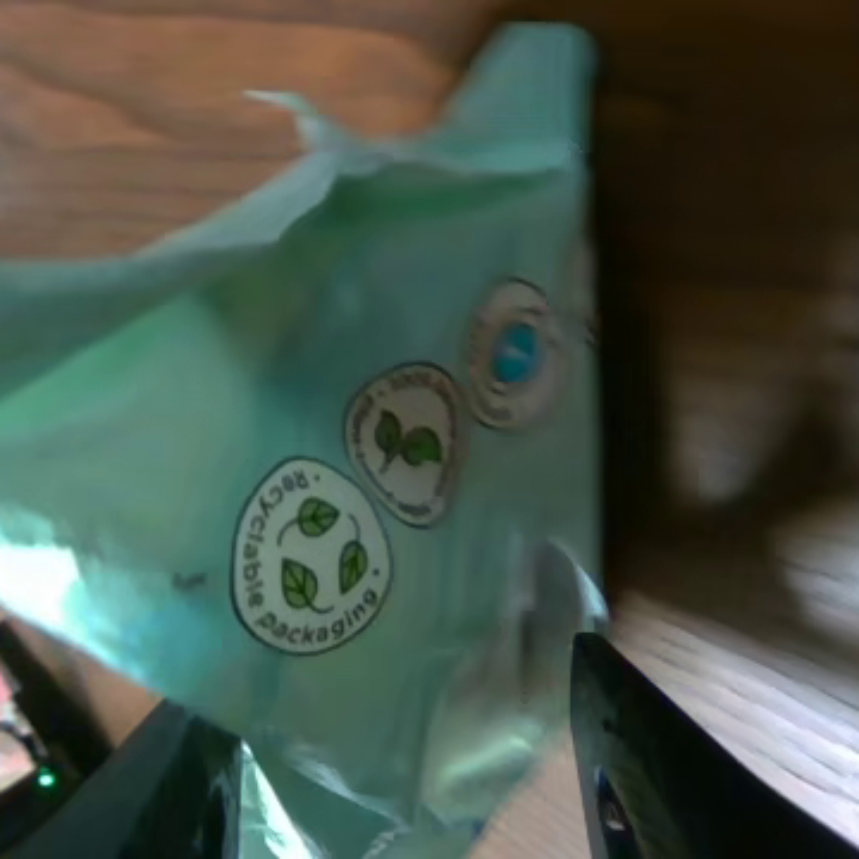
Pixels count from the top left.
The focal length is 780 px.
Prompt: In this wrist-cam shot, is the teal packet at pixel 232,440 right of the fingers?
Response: No.

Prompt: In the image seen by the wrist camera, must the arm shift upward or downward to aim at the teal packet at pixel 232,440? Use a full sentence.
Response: In this camera frame, the fingers aim at the teal packet at pixel 232,440 once they move up.

